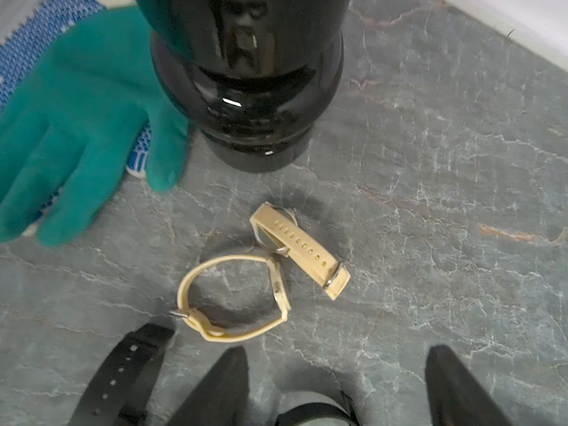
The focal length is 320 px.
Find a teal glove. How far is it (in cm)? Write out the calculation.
Position in the image: (65, 129)
Edges: (30, 73), (99, 208)
Size in pixels = sqrt((99 - 30)^2 + (208 - 73)^2) = 152 px
Actual size ≈ 10.0 cm
Distance from the camera = focal length * actual size / size in pixels = 320 * 10.0 / 152 = 21.1 cm
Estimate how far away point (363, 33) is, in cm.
30.8
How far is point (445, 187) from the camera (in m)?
0.285
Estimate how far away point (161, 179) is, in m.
0.226
